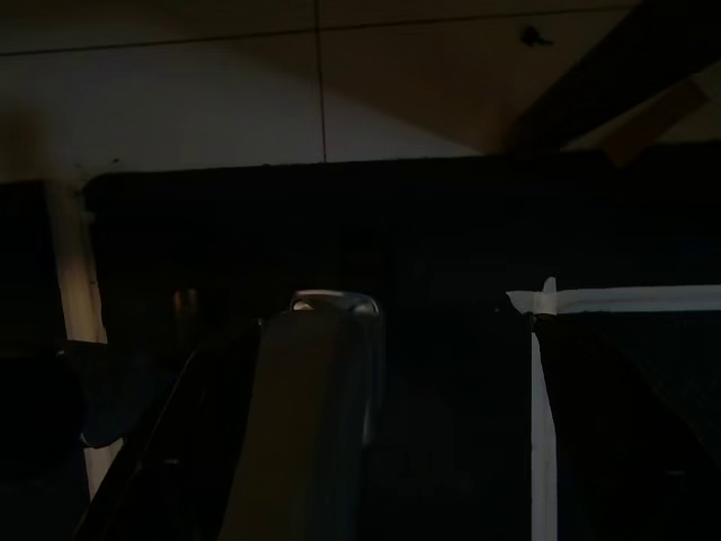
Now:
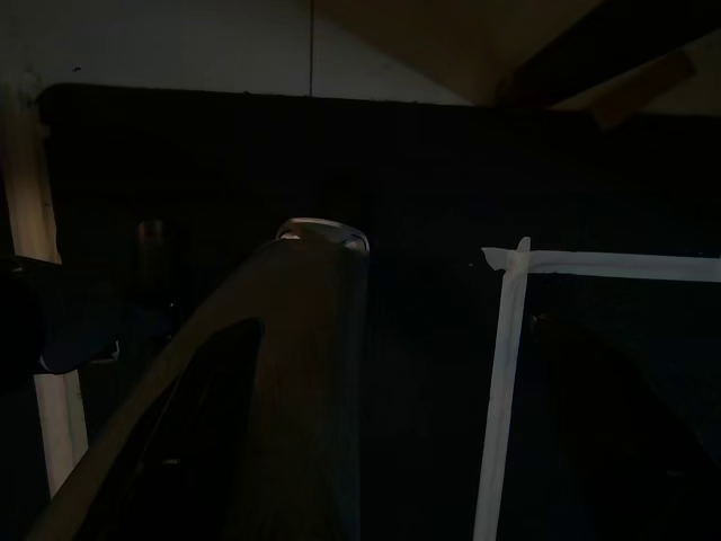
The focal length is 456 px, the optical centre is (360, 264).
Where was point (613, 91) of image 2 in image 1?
[623, 127]
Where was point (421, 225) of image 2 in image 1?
[443, 275]
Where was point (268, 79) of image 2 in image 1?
[285, 150]
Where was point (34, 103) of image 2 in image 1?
[80, 193]
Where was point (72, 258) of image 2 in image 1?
[116, 329]
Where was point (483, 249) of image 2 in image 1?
[508, 293]
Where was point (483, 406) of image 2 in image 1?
[526, 455]
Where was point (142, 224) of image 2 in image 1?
[177, 294]
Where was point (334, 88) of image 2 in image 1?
[346, 152]
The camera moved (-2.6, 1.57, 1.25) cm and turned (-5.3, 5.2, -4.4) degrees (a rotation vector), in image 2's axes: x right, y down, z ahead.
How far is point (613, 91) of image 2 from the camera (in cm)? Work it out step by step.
Match in image 1: (623, 127)
Lens distortion: small
Corrected for the turn = (623, 127) rotated by (5.3, -5.2, 4.4) degrees = (588, 106)
Shift in x = 588 - 613 = -25 px
Pixels from centre = 588 - 360 = 228 px
Depth = (focal length * move right - pixels from centre * move ahead) / shift = (456 * (-2.6) - 228 * 1.25) / (-25) = (-1185.6 - 285) / (-25) = -1470.6 / (-25) = 58.8 cm
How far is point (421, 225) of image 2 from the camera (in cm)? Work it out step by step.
Match in image 1: (443, 275)
Lens distortion: small
Corrected for the turn = (443, 275) rotated by (5.3, -5.2, 4.4) degrees = (401, 238)
Shift in x = 401 - 421 = -20 px
Pixels from centre = 401 - 360 = 41 px
Depth = (focal length * move right - pixels from centre * move ahead) / shift = (456 * (-2.6) - 41 * 1.25) / (-20) = (-1185.6 - 51.25) / (-20) = -1236.85 / (-20) = 61.8 cm
